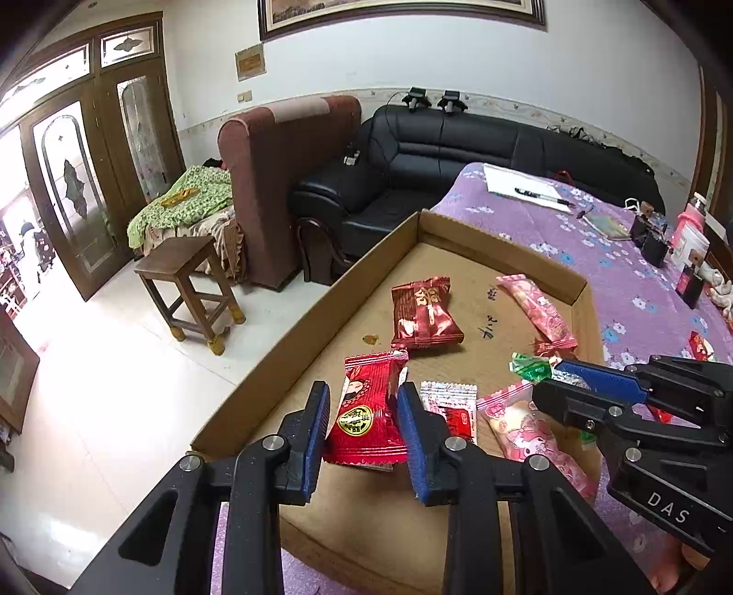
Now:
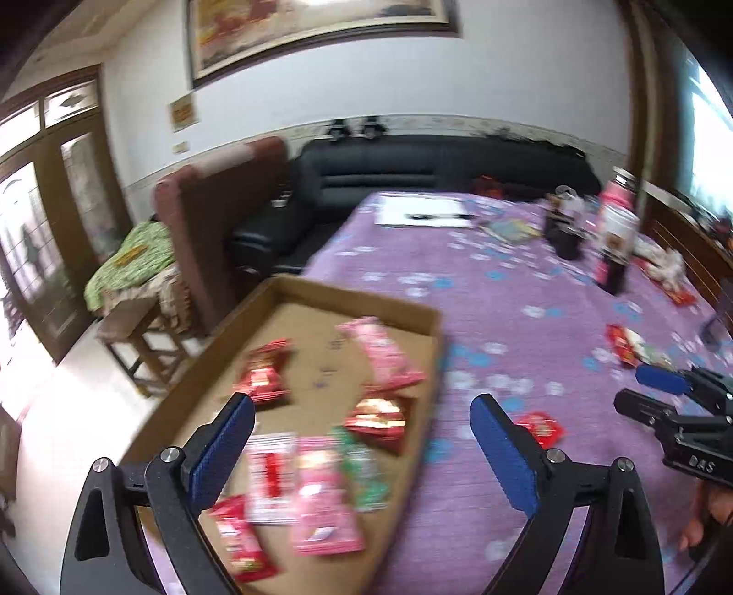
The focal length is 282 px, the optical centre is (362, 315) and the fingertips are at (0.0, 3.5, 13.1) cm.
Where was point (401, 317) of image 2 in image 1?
[550, 280]
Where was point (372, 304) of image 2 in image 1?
[527, 261]
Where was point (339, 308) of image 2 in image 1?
[484, 260]
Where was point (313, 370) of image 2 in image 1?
[477, 318]
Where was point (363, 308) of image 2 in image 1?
[517, 263]
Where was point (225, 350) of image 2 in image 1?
[364, 284]
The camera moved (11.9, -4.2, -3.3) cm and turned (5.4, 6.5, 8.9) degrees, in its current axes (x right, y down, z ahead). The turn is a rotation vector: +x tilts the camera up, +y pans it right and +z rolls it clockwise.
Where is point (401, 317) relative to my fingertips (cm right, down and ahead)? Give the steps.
Match in image 1: (550, 280)
Lens distortion: too large to triangulate
Depth by eye ≈ 30.1 cm
Right of the camera = (x - centre x) * depth / focal length = (401 - 362) * 30.1 / 282 = 4.2 cm
Down from the camera = (y - centre y) * depth / focal length = (317 - 315) * 30.1 / 282 = 0.2 cm
From the fingertips = (right, down, depth) - fingertips = (4.2, 0.2, 30.1) - (0.0, 3.5, 13.1) = (4.2, -3.3, 17.0) cm
Is that point where the fingertips would close? no
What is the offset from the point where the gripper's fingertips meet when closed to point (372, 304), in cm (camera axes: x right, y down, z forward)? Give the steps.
Match in image 1: (527, 261)
Lens distortion: too large to triangulate
Depth by eye ≈ 30.6 cm
Right of the camera = (x - centre x) * depth / focal length = (372 - 362) * 30.6 / 282 = 1.1 cm
Down from the camera = (y - centre y) * depth / focal length = (304 - 315) * 30.6 / 282 = -1.2 cm
From the fingertips = (right, down, depth) - fingertips = (1.1, -1.2, 30.6) - (0.0, 3.5, 13.1) = (1.1, -4.7, 17.5) cm
Is that point where the fingertips would close? no
